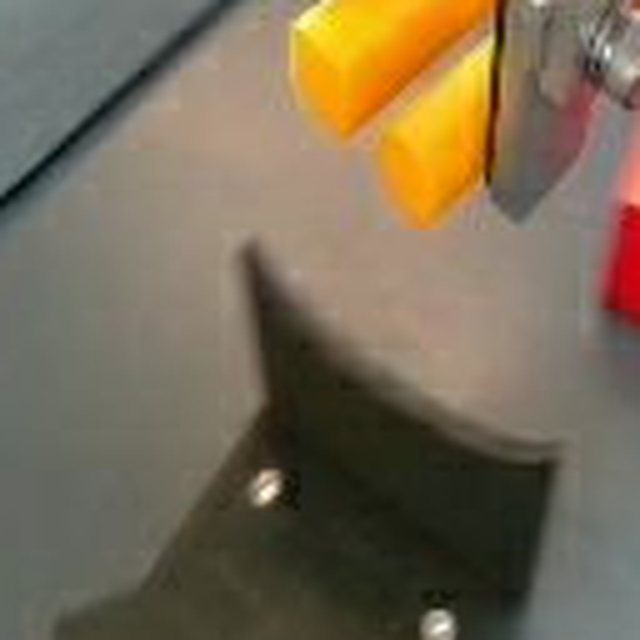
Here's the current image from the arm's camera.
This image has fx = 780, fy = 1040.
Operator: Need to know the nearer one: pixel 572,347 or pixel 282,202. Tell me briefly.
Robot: Pixel 572,347 sits closer.
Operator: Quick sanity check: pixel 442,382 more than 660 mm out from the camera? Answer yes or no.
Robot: no
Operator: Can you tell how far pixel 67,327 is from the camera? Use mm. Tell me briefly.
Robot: Its depth is about 364 mm.
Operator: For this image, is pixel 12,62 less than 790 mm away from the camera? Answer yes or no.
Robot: yes
